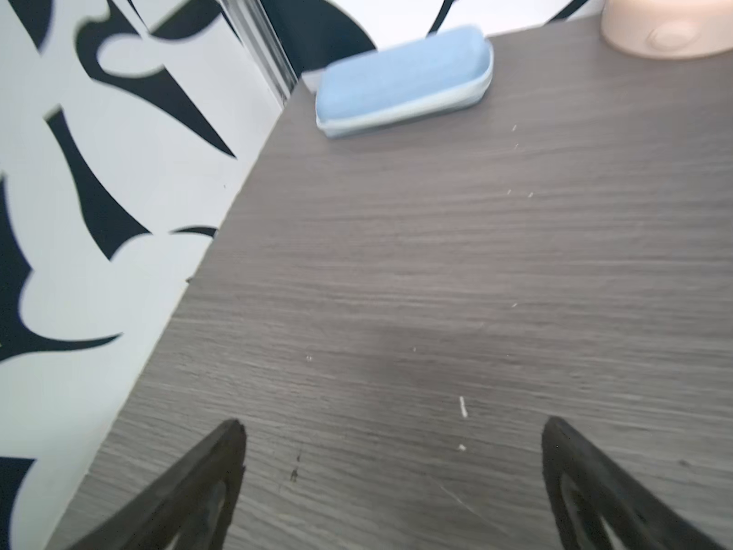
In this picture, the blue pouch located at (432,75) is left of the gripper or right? Pretty sure it's right.
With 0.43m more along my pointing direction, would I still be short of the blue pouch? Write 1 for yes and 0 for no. 0
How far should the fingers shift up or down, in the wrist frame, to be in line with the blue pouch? Target offset 0.109m up.
